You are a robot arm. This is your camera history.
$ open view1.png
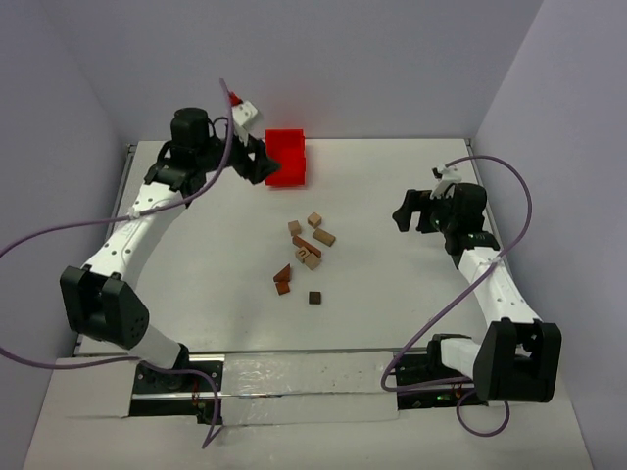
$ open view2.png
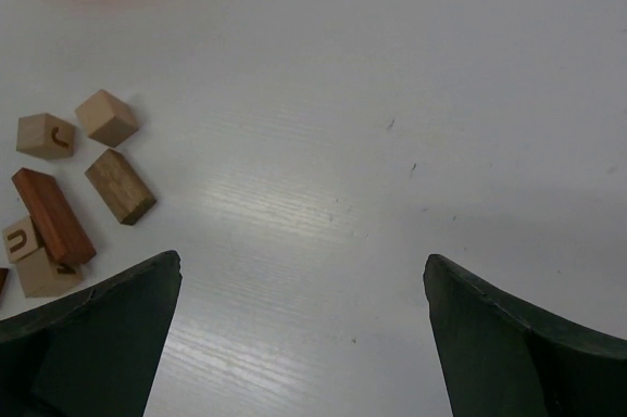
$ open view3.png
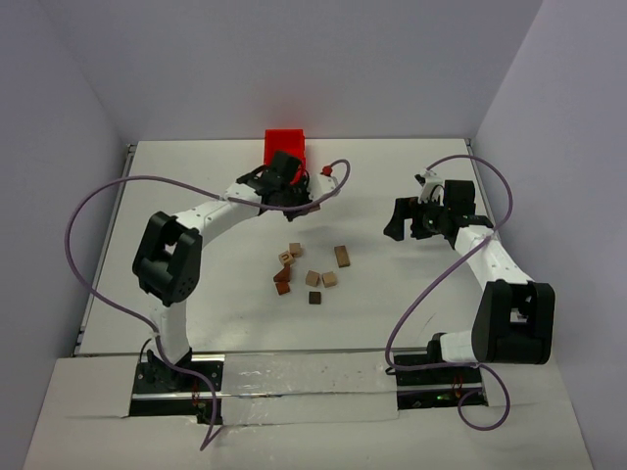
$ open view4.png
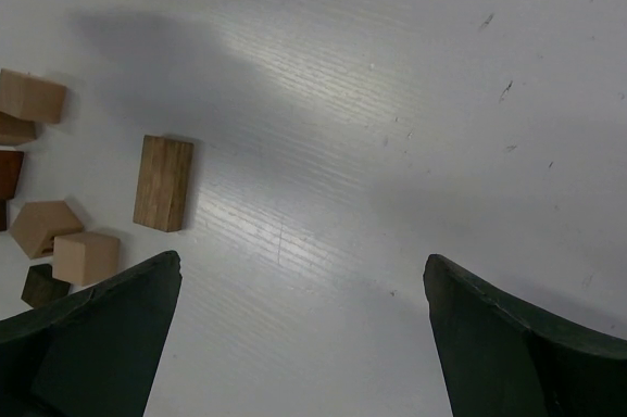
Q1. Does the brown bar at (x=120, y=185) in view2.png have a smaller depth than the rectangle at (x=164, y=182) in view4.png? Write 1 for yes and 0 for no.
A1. 0

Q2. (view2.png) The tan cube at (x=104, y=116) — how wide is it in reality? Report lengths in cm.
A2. Approximately 4.1 cm.

